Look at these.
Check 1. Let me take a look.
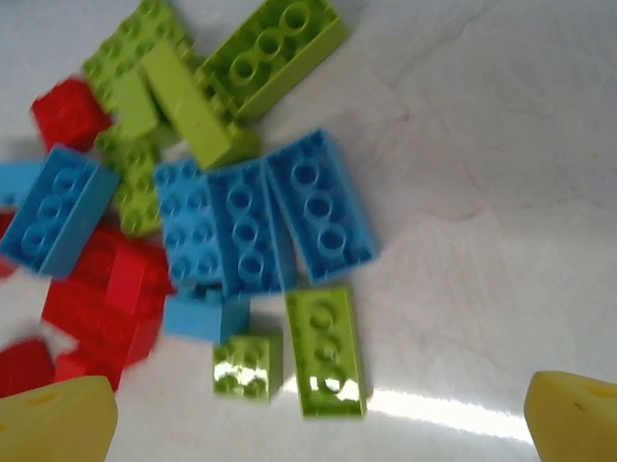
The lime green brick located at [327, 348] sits 8 inches from the camera.
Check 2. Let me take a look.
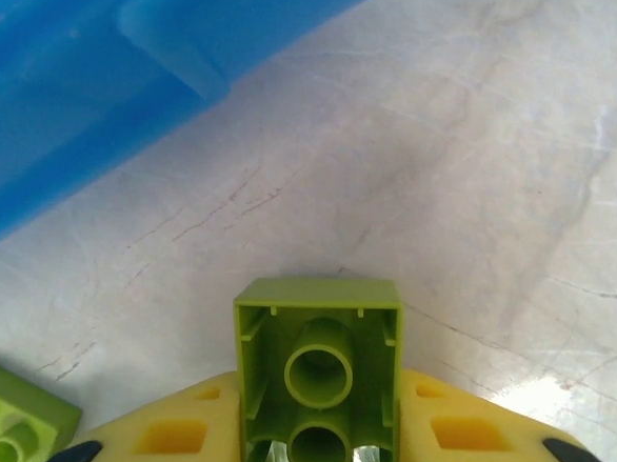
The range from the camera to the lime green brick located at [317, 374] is 3 inches.
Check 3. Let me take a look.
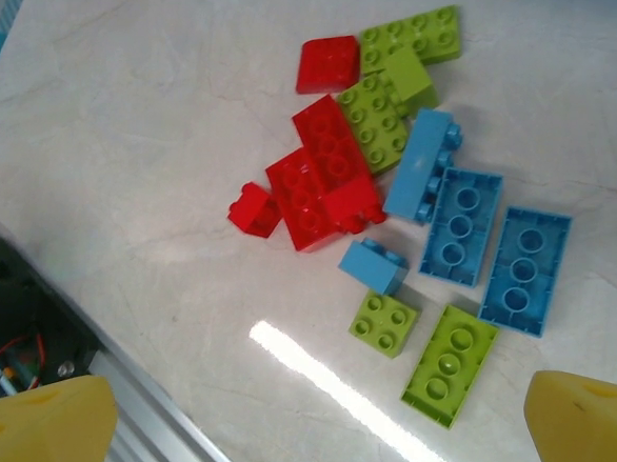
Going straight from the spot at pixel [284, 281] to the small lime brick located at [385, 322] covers 3 inches.
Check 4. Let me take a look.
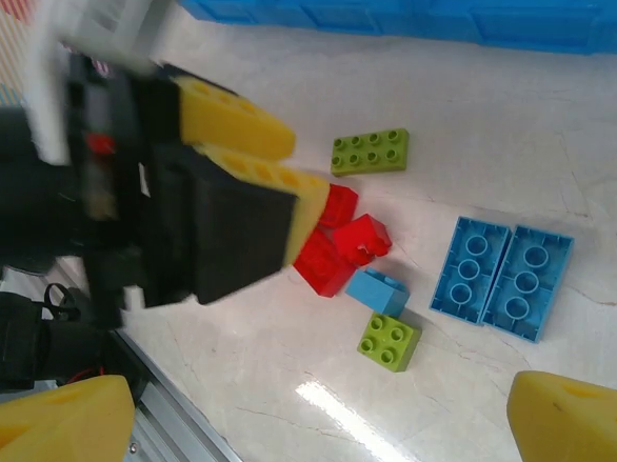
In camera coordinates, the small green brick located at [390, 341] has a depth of 11 inches.
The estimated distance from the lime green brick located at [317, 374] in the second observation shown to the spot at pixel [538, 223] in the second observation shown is 2 inches.
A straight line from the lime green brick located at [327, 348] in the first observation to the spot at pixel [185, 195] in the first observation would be 4 inches long.
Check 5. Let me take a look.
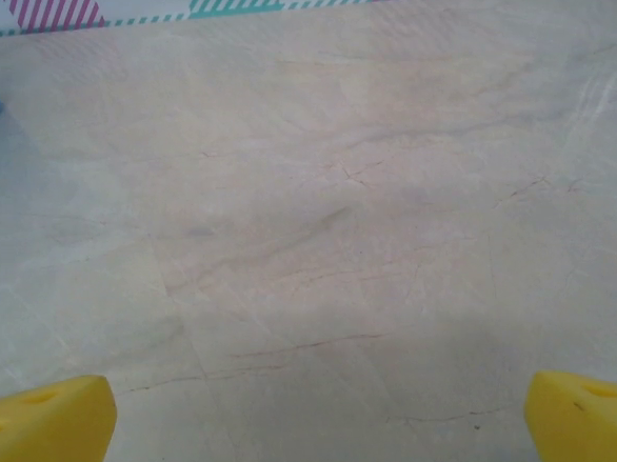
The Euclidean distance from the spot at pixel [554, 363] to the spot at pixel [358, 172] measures 5 inches.
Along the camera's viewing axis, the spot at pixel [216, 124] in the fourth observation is 8 inches out.
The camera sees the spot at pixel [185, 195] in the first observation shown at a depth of 8 inches.
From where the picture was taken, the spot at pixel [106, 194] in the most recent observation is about 9 inches away.
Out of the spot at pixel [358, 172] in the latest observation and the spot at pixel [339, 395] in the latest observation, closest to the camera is the spot at pixel [339, 395] in the latest observation.
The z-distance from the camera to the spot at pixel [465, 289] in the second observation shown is 4 inches.
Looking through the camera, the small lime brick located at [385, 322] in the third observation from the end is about 10 inches away.
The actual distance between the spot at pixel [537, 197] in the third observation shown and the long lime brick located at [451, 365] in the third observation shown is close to 4 inches.
